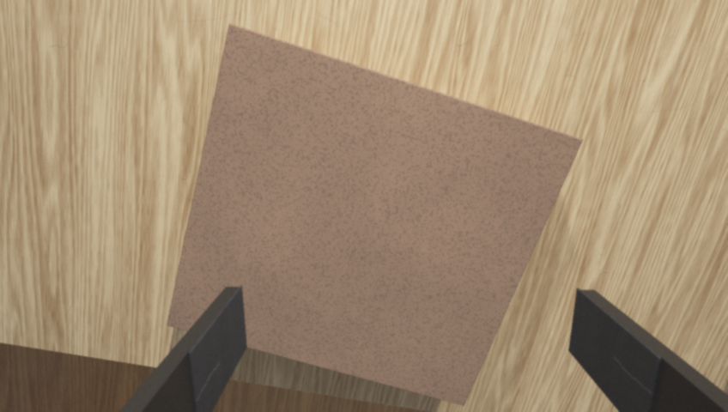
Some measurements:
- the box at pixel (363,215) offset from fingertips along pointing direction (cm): 9.3
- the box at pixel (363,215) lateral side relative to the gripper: left
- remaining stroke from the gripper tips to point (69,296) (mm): 132
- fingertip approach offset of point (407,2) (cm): 13.3
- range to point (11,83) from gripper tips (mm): 266
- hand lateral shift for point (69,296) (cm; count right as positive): -21.2
